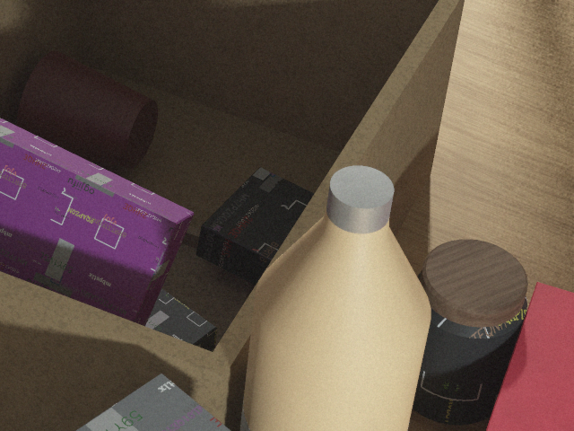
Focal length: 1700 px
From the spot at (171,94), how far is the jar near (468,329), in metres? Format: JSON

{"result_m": 0.4}

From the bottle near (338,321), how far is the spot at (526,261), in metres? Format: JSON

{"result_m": 0.4}

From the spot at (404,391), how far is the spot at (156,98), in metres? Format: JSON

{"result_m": 0.5}

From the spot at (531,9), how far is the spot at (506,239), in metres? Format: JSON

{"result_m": 0.3}

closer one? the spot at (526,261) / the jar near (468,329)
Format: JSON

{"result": "jar near (468,329)"}

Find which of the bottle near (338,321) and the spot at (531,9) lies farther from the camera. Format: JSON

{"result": "spot at (531,9)"}

